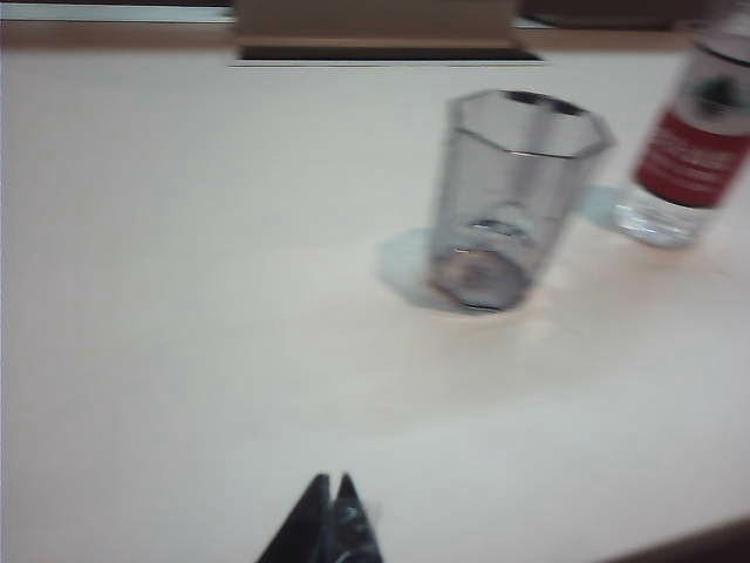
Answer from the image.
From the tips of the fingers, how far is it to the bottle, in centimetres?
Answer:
33.2
